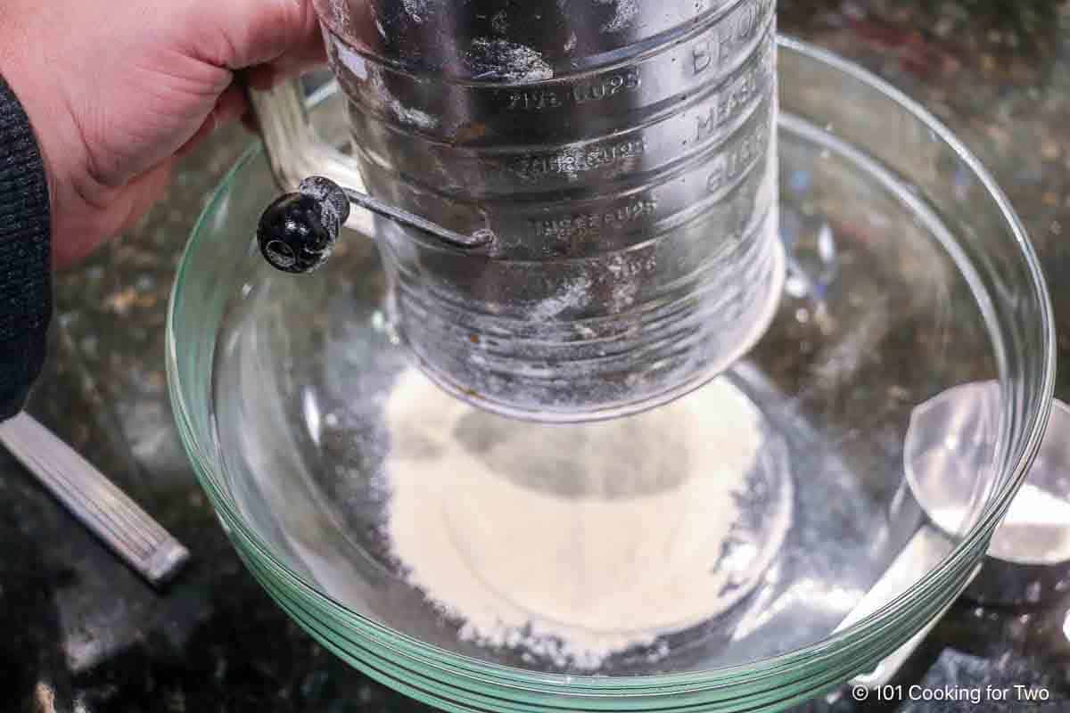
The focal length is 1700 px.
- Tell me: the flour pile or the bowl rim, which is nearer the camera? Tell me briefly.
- It looks like the bowl rim is nearer.
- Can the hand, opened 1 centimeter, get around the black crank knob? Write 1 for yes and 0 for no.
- 0
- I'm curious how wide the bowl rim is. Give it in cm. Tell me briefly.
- Around 23 centimeters, I'd say.
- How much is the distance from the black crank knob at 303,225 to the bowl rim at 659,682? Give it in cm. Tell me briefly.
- Just about 16 centimeters.
